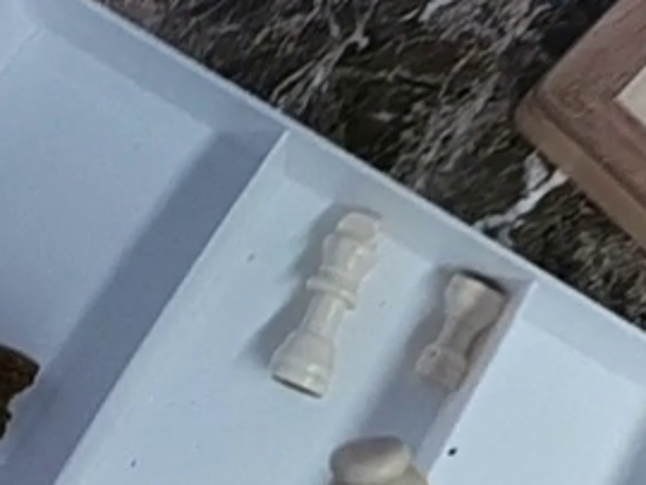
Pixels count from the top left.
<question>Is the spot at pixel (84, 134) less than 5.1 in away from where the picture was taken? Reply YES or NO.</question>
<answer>NO.</answer>
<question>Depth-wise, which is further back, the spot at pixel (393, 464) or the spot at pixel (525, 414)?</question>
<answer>spot at pixel (525, 414)</answer>
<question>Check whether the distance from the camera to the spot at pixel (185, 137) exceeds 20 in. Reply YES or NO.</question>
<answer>NO.</answer>
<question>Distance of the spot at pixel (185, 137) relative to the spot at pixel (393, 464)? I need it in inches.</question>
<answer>7.3</answer>
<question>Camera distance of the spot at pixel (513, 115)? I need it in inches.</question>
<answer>10.6</answer>
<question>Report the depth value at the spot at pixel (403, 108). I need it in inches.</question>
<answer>10.5</answer>
